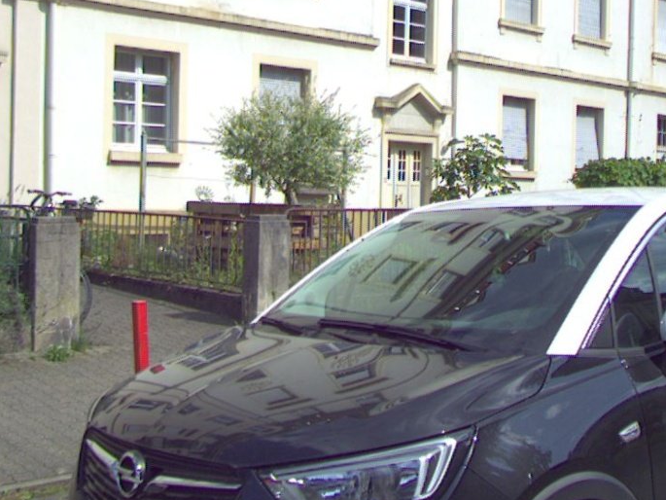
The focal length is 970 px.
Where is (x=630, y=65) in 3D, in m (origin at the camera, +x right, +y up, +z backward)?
(7.49, 4.49, -24.63)

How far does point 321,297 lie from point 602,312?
1.50 meters

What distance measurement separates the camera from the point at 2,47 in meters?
13.4

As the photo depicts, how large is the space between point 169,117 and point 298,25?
3.02m

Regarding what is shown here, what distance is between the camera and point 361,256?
404 centimetres

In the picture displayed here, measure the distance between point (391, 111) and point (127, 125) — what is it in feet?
18.4

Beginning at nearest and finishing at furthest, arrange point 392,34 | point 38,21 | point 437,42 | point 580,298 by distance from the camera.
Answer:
1. point 580,298
2. point 38,21
3. point 437,42
4. point 392,34

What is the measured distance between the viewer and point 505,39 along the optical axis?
69.3 ft

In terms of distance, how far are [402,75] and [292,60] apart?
115 inches

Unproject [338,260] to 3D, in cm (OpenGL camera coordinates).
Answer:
(2, -4, -408)

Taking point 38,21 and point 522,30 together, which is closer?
point 38,21

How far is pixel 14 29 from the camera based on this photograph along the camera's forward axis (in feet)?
44.5

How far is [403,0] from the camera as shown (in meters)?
19.2

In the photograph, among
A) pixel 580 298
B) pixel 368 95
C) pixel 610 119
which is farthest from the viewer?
pixel 610 119

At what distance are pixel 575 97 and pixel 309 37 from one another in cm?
842

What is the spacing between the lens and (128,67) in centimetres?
1543

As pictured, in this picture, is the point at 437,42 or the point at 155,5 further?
the point at 437,42

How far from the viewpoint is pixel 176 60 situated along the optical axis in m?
15.5

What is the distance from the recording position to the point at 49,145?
13.9 metres

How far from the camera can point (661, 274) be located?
3.29 metres

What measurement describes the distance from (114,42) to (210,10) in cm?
189

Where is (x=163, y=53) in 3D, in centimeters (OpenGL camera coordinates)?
(-275, 306, -1541)

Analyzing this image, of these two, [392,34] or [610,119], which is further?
[610,119]
